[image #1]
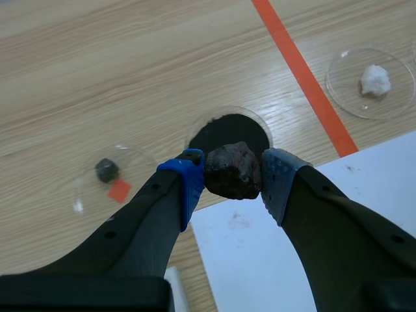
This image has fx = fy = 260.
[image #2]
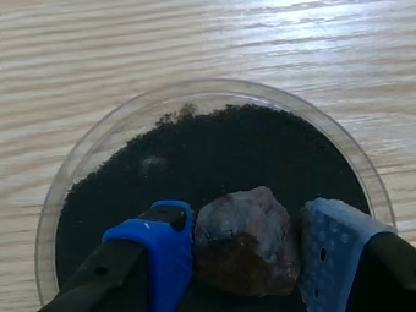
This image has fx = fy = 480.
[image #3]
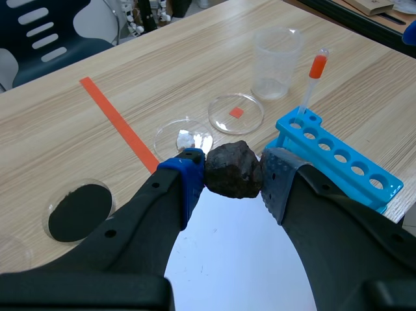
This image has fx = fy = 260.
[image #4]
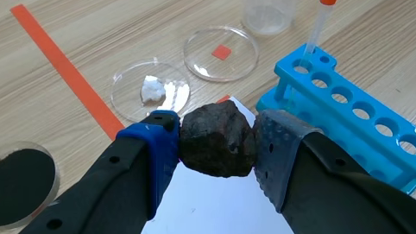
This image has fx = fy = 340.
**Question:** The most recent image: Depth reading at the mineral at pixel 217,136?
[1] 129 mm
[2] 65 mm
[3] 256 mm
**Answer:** 1

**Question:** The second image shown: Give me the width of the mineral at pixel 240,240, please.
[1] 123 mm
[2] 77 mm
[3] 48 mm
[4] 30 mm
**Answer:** 4

